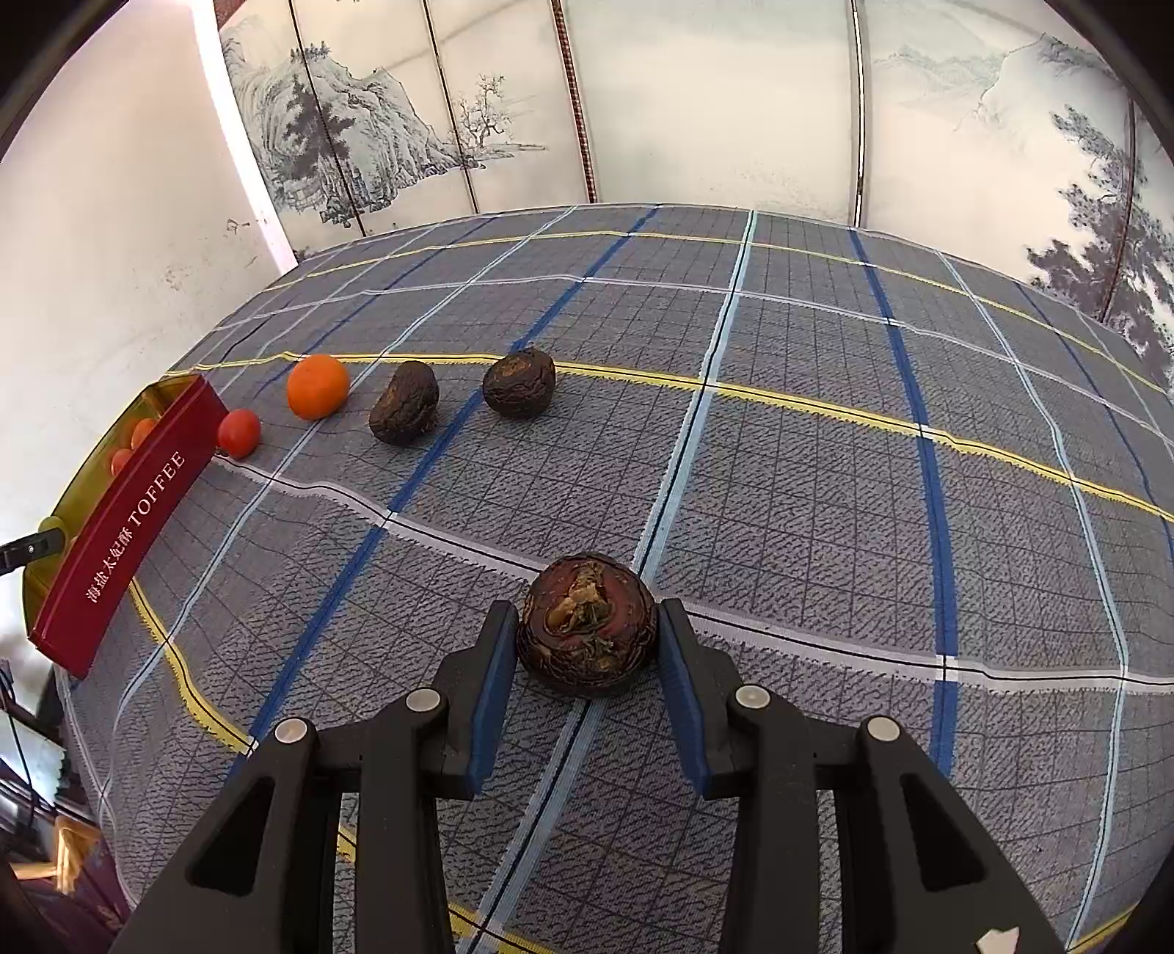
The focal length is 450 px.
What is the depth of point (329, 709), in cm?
12.1
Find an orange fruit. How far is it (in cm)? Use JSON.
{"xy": [315, 385], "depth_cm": 21.5}
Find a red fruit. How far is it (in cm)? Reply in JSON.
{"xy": [238, 435], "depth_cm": 21.4}
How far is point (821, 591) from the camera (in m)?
0.125
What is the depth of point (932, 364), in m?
0.189
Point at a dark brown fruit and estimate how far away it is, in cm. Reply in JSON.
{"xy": [588, 614], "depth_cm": 10.5}
